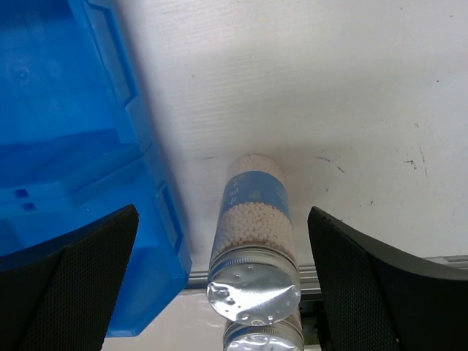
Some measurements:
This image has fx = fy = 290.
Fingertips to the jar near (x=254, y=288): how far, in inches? 2.0 in
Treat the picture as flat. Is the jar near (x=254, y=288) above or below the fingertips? below
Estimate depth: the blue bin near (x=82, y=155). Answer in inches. 8.9 in
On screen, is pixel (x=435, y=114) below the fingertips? no
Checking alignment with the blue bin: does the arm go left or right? left
